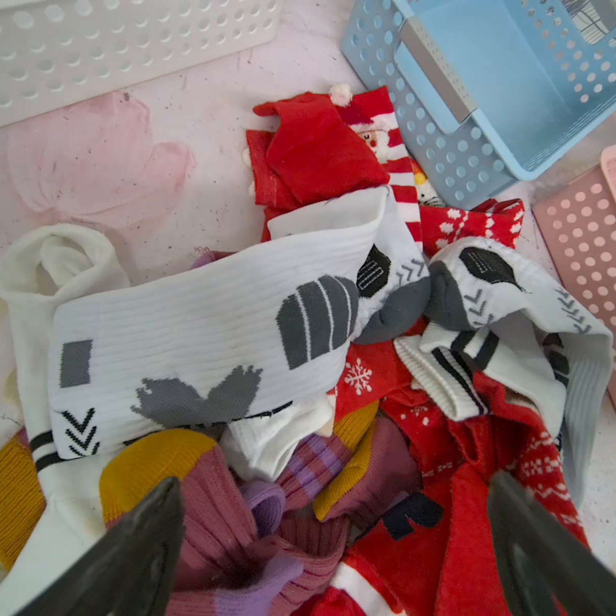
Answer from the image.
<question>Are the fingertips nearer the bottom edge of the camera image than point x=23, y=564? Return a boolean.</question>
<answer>false</answer>
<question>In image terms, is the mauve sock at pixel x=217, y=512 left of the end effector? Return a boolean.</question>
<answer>true</answer>
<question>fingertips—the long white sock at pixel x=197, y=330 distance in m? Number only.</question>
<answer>0.123</answer>
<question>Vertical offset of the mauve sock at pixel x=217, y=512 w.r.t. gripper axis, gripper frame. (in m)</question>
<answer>down: 0.063</answer>
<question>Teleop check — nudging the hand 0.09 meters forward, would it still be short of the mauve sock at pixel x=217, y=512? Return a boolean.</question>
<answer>false</answer>
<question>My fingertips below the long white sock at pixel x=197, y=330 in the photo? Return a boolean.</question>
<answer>true</answer>
